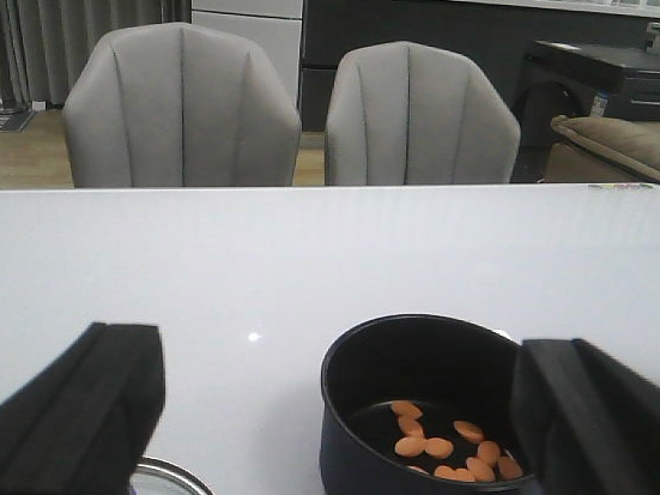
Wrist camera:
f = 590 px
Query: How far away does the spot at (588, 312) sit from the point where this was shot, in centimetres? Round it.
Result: 68 cm from the camera.
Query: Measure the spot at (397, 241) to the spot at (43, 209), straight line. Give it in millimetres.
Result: That's roughly 472 mm.
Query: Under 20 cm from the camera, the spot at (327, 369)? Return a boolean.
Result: False
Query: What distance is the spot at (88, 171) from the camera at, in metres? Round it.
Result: Depth: 1.23 m.
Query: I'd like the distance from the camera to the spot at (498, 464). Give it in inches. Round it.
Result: That's 18 in.
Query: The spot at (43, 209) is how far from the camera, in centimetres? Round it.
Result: 79 cm from the camera.
